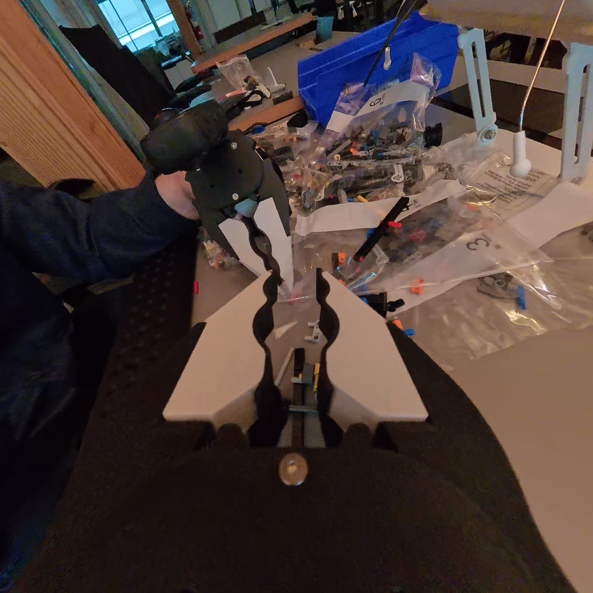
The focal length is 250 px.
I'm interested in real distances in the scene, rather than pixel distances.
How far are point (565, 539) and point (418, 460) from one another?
16.5cm

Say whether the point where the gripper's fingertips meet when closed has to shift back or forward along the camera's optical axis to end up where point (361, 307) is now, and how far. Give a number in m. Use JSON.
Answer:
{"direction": "back", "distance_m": 0.050}

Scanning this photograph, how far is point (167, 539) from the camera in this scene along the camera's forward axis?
0.133 feet

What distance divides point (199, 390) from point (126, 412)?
1.8 cm

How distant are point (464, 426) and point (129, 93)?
160.4cm

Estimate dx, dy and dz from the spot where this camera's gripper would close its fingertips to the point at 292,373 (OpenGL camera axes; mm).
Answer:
(-4, -87, -81)

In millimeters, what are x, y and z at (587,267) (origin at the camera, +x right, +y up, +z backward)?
(242, 24, -206)

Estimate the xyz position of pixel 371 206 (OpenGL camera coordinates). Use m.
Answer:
(0.089, 0.107, -0.297)

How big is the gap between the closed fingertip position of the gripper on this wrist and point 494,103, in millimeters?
529

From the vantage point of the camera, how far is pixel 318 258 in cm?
31.1

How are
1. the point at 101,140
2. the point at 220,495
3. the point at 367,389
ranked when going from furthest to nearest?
1. the point at 101,140
2. the point at 367,389
3. the point at 220,495

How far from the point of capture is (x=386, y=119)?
415 millimetres

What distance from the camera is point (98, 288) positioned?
0.570 m

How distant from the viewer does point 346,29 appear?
1397mm

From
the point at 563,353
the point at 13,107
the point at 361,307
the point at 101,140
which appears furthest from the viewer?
the point at 101,140

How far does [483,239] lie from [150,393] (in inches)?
11.31

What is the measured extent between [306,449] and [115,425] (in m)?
0.047

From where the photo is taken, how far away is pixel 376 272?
10.65 inches

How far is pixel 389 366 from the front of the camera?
3.00 inches

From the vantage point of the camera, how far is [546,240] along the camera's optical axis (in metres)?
0.220

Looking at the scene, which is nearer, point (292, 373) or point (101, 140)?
point (292, 373)

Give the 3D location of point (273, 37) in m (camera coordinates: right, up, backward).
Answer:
(-0.131, 1.467, -1.411)

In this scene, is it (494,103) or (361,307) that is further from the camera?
(494,103)

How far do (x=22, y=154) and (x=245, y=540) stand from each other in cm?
88.2

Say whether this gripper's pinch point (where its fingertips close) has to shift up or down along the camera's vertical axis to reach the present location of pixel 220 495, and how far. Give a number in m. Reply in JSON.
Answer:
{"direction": "down", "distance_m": 0.051}

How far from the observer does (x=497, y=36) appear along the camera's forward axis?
1890 millimetres

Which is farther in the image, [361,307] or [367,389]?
[361,307]
